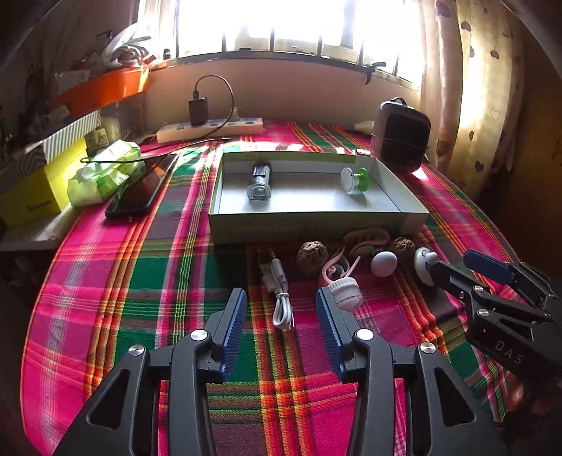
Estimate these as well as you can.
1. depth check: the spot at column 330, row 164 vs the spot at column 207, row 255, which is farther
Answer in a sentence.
Ranking the spot at column 330, row 164 and the spot at column 207, row 255 by depth, the farther comes out as the spot at column 330, row 164.
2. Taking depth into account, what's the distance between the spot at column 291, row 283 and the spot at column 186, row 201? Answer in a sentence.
distance from the spot at column 291, row 283 to the spot at column 186, row 201 is roughly 16.9 centimetres
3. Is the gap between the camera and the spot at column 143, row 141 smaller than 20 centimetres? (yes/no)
no
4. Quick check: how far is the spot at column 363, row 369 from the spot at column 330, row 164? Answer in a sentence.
The spot at column 363, row 369 and the spot at column 330, row 164 sit about 29.7 centimetres from each other.
